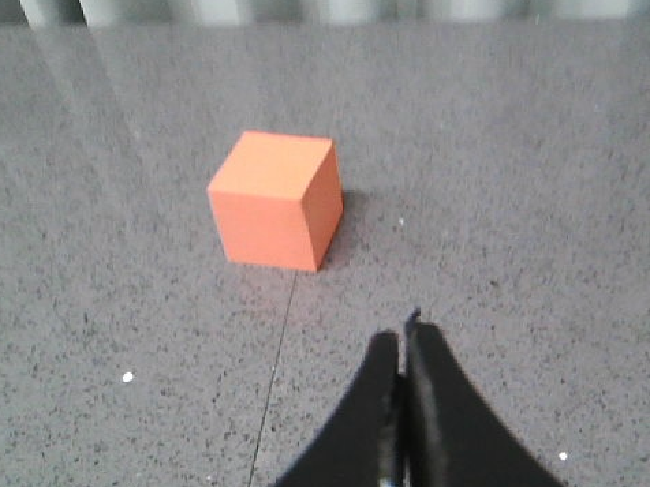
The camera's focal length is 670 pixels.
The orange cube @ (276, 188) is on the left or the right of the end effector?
Left

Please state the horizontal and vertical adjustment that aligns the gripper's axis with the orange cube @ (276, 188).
7 cm to the left / 6 cm down

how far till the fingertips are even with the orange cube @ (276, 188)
27 cm

